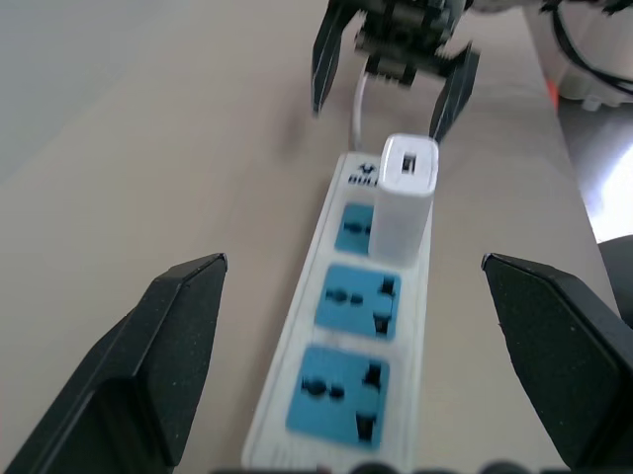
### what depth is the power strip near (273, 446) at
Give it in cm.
13.6

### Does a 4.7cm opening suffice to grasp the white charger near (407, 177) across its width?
Yep

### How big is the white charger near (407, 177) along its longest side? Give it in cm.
5.9

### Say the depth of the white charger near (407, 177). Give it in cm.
15.9

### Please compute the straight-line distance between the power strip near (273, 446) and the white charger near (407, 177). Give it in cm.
11.4

